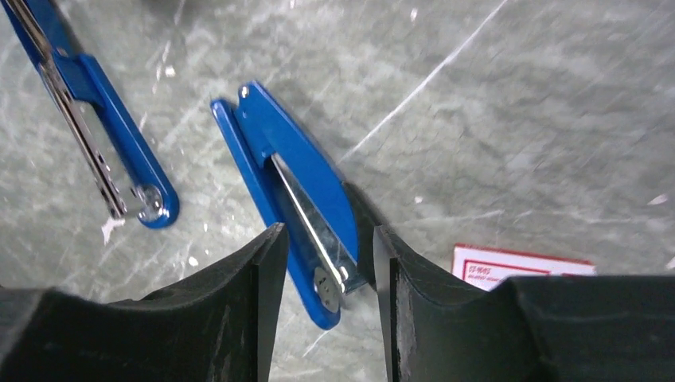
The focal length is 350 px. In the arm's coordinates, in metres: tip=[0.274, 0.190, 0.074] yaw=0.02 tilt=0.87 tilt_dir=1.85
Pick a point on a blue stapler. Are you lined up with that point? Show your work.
Blue stapler: pixel (76, 81)
Spot straight below the gripper: (355, 221)
Error right in the image ≈ -0.215 m
Error up in the image ≈ 0.095 m
Image right, in the arm's axes = (cos(yaw), sin(yaw)) = (cos(0.02), sin(0.02)) = (1.000, 0.020)
Image up, in the arm's axes = (-sin(yaw), cos(yaw)) = (-0.020, 1.000)
Move = error right × image right + error up × image up = -0.215 × (1.000, 0.020) + 0.095 × (-0.020, 1.000) = (-0.217, 0.091) m
Goal = tip + move = (0.274, 0.190) + (-0.217, 0.091) = (0.057, 0.281) m
Distance to move = √((-0.217)² + 0.091²) = 0.235 m
Lined up (within 0.02 m)? 0.235 ≥ 0.02, so no
